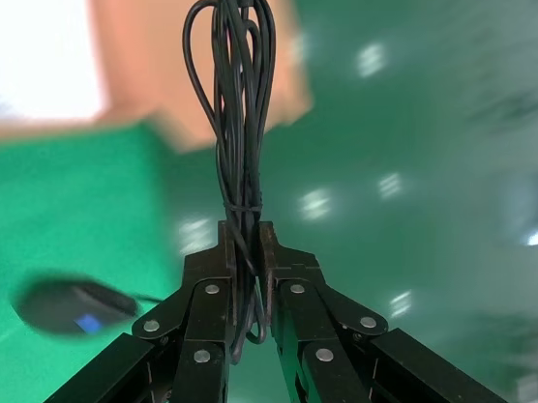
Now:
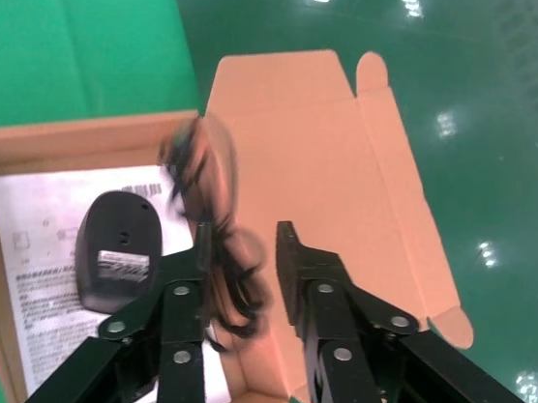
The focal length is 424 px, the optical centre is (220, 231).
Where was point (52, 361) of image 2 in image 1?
out of view
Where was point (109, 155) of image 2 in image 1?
out of view
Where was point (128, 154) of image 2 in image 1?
out of view
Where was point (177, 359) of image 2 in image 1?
on the gripper
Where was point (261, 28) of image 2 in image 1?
out of view
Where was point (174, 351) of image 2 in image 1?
on the gripper
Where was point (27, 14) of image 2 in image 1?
out of view
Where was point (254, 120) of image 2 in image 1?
out of view
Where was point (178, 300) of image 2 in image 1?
on the gripper
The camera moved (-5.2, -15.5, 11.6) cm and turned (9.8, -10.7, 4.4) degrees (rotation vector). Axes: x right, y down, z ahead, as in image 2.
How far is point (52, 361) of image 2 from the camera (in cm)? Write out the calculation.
Same point in image 1: out of view, so can't triangulate
Depth by eye ≈ 29.7 cm
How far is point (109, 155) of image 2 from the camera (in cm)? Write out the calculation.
Same point in image 1: out of view, so can't triangulate
Depth by eye ≈ 35.4 cm
